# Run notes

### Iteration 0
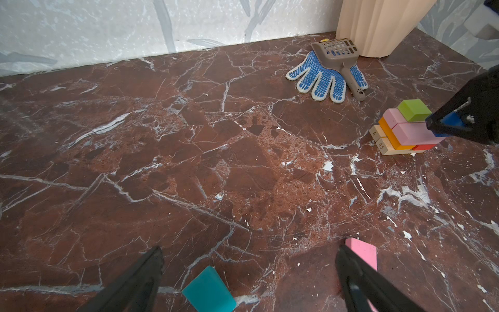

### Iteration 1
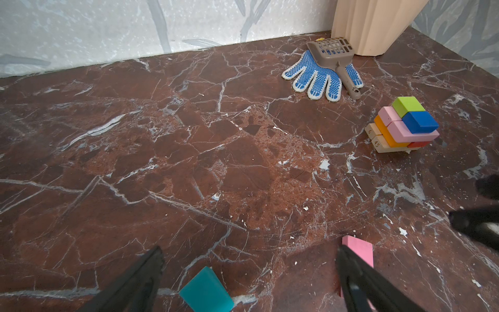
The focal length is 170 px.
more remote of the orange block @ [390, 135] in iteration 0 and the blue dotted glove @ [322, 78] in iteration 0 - The blue dotted glove.
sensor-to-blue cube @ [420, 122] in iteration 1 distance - 25 centimeters.
